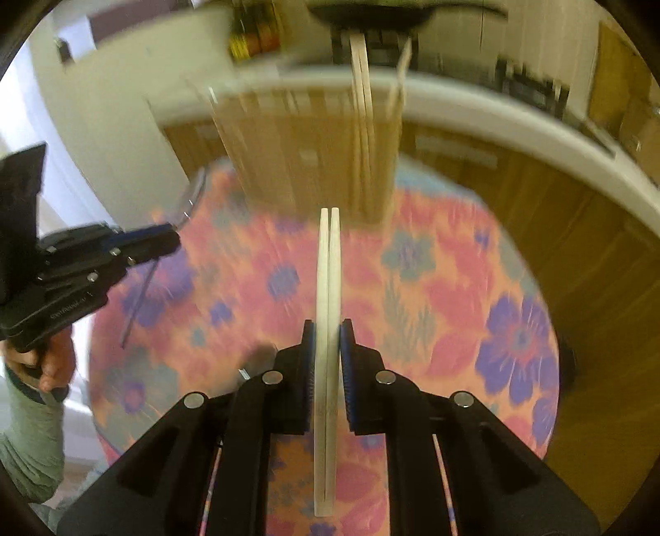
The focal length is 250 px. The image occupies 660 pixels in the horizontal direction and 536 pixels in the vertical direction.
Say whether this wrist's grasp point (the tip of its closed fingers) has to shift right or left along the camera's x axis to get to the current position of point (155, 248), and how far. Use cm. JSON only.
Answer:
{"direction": "left", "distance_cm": 12.0}

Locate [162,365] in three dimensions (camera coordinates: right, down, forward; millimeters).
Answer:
(-179, 105, 217)

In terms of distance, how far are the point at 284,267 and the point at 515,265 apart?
27.0 cm

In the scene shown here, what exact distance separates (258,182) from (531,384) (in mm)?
368

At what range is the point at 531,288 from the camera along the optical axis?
0.223m

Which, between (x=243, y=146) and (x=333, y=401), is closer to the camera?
(x=333, y=401)

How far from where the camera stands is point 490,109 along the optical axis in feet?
0.834

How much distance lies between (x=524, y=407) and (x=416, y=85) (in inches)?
16.96

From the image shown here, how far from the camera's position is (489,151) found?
1.045ft

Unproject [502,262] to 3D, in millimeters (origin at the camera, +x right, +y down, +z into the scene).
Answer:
(202, -6, 244)

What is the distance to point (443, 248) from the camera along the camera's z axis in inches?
10.32

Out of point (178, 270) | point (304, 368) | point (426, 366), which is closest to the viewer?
point (304, 368)

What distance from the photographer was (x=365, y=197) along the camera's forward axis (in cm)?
24.2

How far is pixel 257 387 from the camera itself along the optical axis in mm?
75

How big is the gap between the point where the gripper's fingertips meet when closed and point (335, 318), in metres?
0.011

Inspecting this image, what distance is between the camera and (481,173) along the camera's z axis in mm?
359

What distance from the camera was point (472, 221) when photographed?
27.8 centimetres

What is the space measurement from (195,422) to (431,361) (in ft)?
0.660

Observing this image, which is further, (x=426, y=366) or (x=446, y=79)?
(x=446, y=79)

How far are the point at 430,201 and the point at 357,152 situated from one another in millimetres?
148

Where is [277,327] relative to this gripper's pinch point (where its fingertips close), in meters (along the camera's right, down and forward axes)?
(-0.050, 0.019, 0.104)

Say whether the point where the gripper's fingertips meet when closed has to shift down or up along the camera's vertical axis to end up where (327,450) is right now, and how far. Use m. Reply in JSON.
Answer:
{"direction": "down", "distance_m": 0.057}

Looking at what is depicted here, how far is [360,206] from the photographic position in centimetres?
25.4

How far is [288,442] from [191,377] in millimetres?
115

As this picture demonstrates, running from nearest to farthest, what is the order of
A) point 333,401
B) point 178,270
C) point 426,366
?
1. point 333,401
2. point 426,366
3. point 178,270

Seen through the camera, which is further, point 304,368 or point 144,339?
point 144,339

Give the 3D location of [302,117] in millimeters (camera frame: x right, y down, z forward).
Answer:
(-21, -121, 178)
